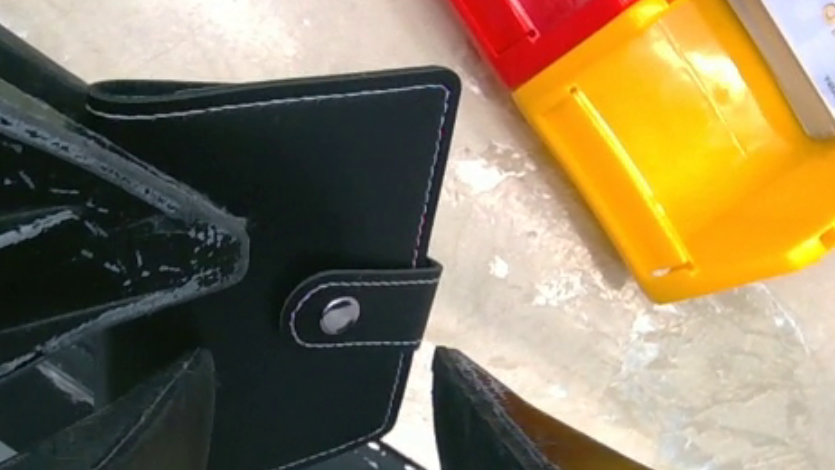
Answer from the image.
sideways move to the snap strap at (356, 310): 9 millimeters to the right.
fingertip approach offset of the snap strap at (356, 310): 16 millimeters.
